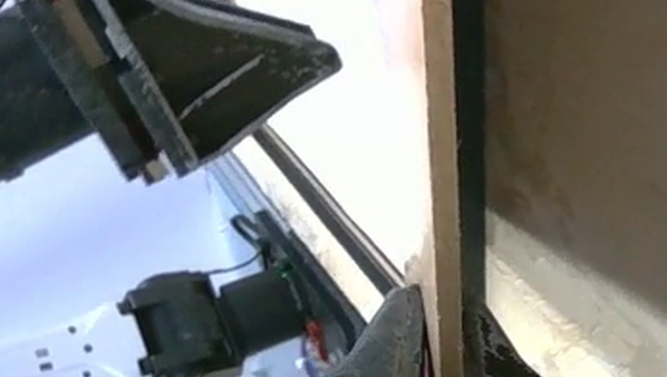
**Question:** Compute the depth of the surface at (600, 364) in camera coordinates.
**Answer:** approximately 30.9 cm

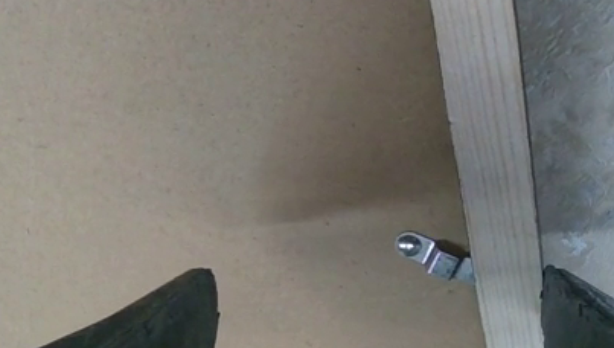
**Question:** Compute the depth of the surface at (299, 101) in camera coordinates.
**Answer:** approximately 15.9 cm

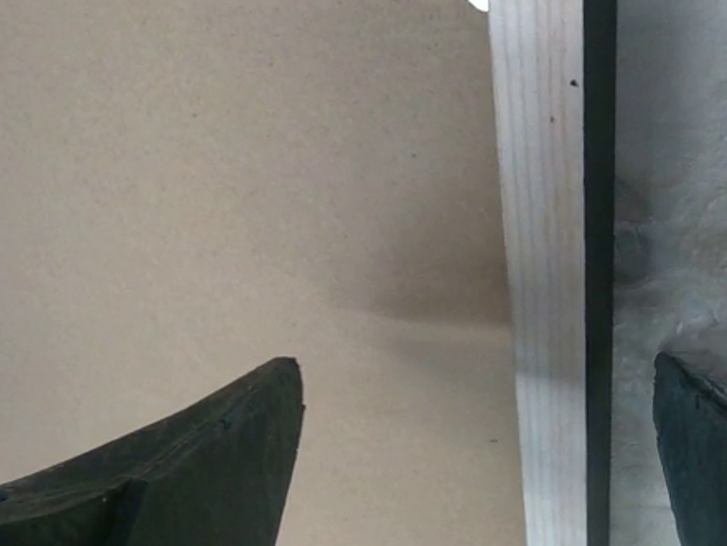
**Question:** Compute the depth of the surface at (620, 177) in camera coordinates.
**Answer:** approximately 12.7 cm

